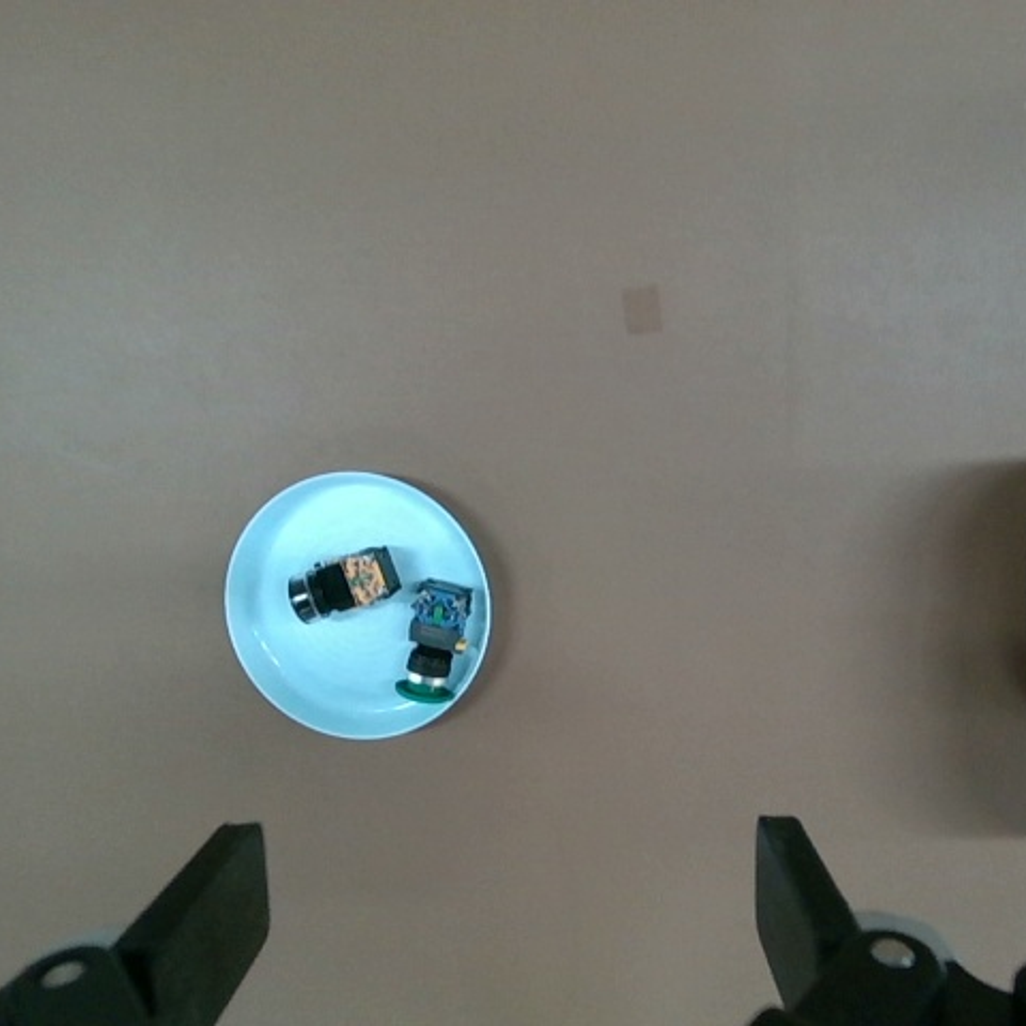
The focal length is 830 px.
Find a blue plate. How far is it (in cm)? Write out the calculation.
Location: (328, 672)
Endpoints: (267, 696), (448, 515)
Size in the image = √((448 − 267)² + (696 − 515)²) = 256 px
Physical size ≈ 18.4 cm
Distance = focal length × physical size ÷ size in the image = 830 × 18.4 ÷ 256 = 59.7 cm
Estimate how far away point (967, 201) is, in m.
0.518
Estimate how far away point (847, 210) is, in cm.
52.4
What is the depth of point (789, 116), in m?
0.520
